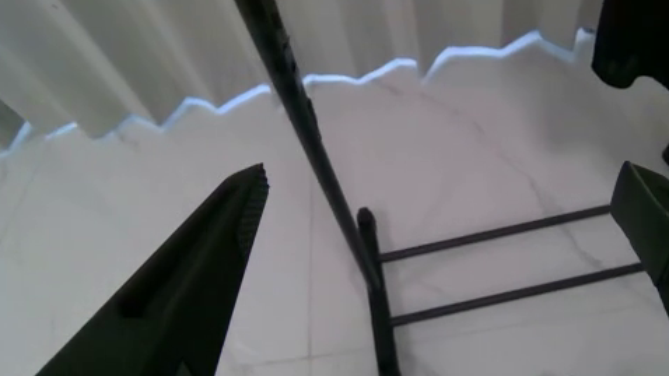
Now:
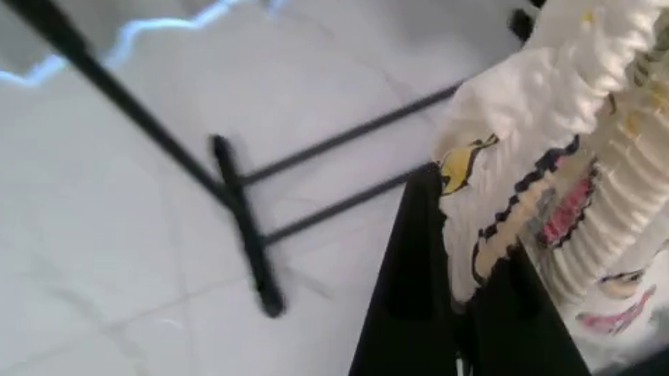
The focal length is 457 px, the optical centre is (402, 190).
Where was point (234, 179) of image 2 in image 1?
[376, 254]
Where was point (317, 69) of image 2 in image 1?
[465, 164]
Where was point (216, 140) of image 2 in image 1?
[363, 212]
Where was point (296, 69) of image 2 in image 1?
[445, 160]
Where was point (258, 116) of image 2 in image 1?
[404, 198]
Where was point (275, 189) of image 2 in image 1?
[409, 272]
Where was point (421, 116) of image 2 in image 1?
[564, 231]
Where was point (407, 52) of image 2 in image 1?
[555, 164]
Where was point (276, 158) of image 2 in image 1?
[414, 242]
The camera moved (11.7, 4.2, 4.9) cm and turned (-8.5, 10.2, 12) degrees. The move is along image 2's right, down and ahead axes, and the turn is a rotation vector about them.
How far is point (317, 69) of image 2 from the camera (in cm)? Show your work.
Same point in image 1: (465, 164)
Lens distortion: small
With the camera's turn undone = (465, 164) rotated by (8.5, -10.2, -12) degrees = (370, 91)
Parallax in x = 370 - 317 = 53 px
Pixels from centre = 370 - 402 = -32 px
Depth = (focal length * move right - pixels from centre * move ahead) / parallax = (457 * 11.7 - (-32) * 4.9) / 53 = (5346.9 - (-156.8)) / 53 = 5503.7 / 53 = 103.8 cm
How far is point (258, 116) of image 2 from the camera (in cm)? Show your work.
Same point in image 1: (404, 198)
Lens distortion: small
With the camera's turn undone = (404, 198) rotated by (8.5, -10.2, -12) degrees = (316, 138)
Parallax in x = 316 - 258 = 58 px
Pixels from centre = 316 - 402 = -86 px
Depth = (focal length * move right - pixels from centre * move ahead) / parallax = (457 * 11.7 - (-86) * 4.9) / 58 = (5346.9 - (-421.4)) / 58 = 5768.3 / 58 = 99.5 cm
